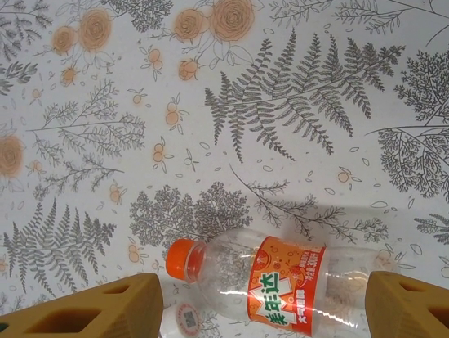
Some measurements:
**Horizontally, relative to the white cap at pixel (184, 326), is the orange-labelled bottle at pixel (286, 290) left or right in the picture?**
Right

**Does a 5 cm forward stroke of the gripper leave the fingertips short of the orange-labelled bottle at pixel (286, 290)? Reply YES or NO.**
YES

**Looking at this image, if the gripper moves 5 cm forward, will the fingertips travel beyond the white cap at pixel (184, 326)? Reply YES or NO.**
NO

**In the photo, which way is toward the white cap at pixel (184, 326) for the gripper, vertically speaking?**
Down

